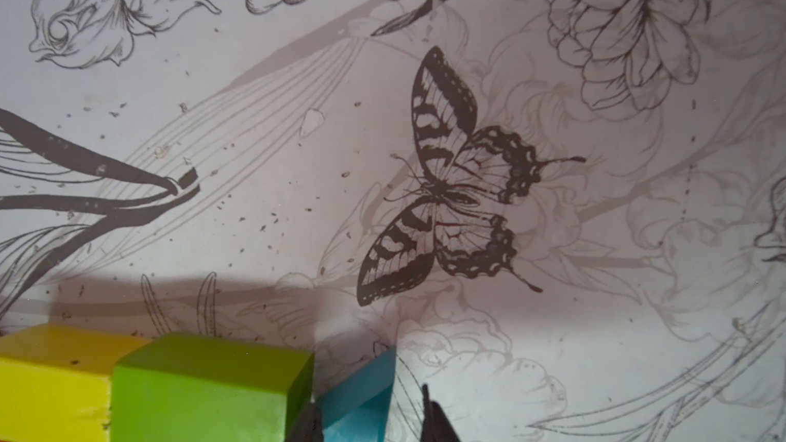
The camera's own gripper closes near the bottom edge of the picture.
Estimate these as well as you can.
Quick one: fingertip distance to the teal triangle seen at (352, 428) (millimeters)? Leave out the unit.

21

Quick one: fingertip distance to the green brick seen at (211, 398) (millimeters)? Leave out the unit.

54

